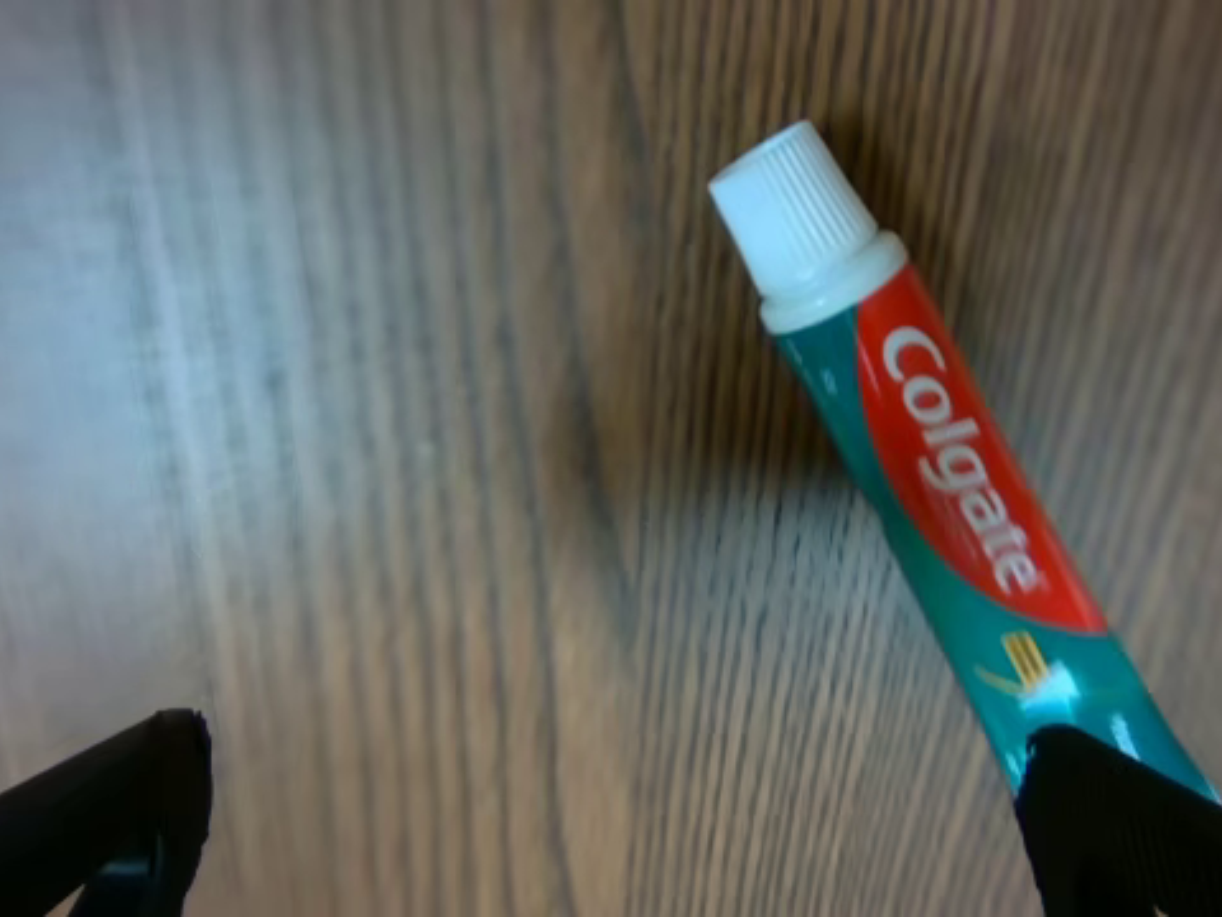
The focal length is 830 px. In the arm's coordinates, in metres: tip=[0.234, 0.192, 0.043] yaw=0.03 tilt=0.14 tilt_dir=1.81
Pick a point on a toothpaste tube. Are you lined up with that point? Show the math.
Toothpaste tube: pixel (1045, 673)
Spot straight below the gripper: (624, 559)
Gap right in the picture ~ 0.067 m
Gap up in the picture ~ -0.010 m
Picture right, in the arm's axes = (cos(yaw), sin(yaw)) = (cos(0.03), sin(0.03)) = (1.000, 0.030)
Picture up, in the arm's axes = (-sin(yaw), cos(yaw)) = (-0.030, 1.000)
Move = gap right * picture right + gap up * picture up = 0.067 * (1.000, 0.030) + (-0.010) * (-0.030, 1.000) = (0.067, -0.008) m
Goal = tip + move = (0.234, 0.192) + (0.067, -0.008) = (0.301, 0.184) m
Length of the move = sqrt(0.067**2 + (-0.008)**2) = 0.067 m
Lined up (within 0.02 m)? 0.067 >= 0.02, so no
